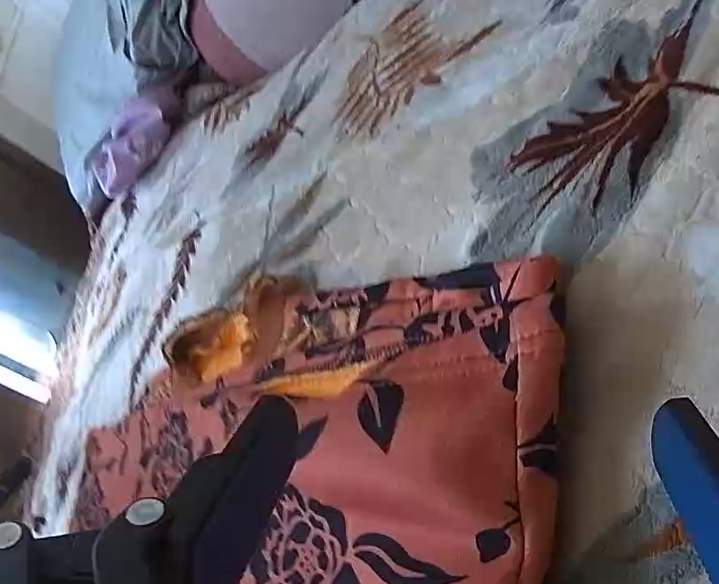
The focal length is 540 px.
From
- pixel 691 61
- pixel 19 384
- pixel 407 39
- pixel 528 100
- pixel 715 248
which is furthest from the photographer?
pixel 19 384

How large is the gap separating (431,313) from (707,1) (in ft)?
0.60

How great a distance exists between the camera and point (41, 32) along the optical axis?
1.01m

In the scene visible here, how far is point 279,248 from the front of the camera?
40.0 centimetres

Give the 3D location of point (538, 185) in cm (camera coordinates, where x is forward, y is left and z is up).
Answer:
(22.7, -7.8, 4.7)

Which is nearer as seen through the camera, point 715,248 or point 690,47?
point 715,248

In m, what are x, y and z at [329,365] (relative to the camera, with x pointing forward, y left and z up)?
(0.253, 0.014, -0.034)

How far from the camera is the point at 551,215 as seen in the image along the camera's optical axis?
0.698 feet

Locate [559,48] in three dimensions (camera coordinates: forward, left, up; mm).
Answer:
(250, -101, 128)

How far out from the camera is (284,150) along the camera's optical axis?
47.1cm

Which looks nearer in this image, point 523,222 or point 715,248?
point 715,248

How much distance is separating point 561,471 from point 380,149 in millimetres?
244

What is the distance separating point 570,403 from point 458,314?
0.06 meters

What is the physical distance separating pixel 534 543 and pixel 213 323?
30.1 cm

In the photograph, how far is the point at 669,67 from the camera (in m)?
0.18

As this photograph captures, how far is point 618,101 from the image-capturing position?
205mm

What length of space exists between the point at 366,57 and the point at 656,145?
0.31 meters

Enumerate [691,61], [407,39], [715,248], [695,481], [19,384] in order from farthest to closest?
[19,384]
[407,39]
[691,61]
[715,248]
[695,481]

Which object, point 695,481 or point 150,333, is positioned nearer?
point 695,481

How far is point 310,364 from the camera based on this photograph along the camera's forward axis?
27.0 centimetres

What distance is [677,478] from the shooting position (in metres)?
0.09

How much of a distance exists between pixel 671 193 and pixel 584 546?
0.412ft

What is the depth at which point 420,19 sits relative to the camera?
0.39 m
